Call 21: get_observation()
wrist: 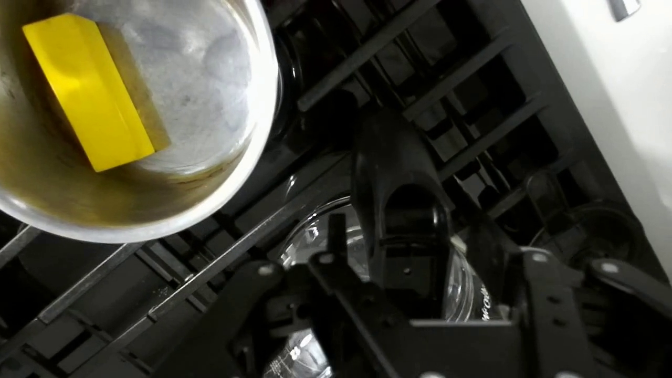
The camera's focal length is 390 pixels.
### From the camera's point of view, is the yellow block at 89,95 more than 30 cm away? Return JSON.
{"result": false}

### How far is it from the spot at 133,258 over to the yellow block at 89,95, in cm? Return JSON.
{"result_cm": 15.2}

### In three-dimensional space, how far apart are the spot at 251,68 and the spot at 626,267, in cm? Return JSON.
{"result_cm": 21.7}

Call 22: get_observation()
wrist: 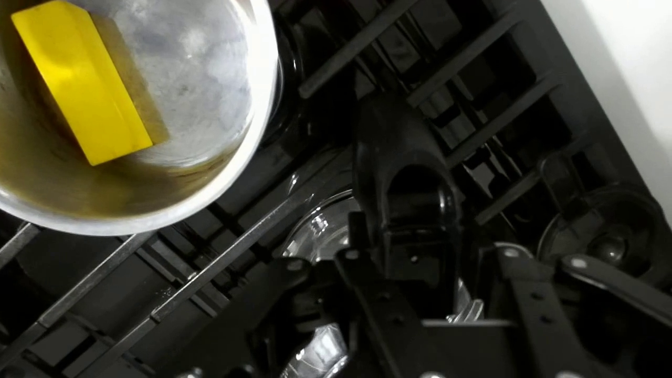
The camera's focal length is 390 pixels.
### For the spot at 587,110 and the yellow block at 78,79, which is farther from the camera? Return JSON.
{"result": "spot at 587,110"}

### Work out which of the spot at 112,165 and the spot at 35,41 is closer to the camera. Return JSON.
{"result": "spot at 35,41"}

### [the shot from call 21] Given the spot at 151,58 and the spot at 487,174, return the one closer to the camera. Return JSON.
{"result": "spot at 151,58"}

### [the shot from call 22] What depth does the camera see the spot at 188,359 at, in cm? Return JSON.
{"result_cm": 8.2}

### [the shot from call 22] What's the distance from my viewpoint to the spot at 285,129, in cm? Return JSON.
{"result_cm": 28.9}

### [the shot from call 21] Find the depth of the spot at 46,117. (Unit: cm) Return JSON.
{"result_cm": 22.4}

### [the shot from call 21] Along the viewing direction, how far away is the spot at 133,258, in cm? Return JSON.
{"result_cm": 31.6}

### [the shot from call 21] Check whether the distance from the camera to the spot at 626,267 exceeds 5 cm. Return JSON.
{"result": true}

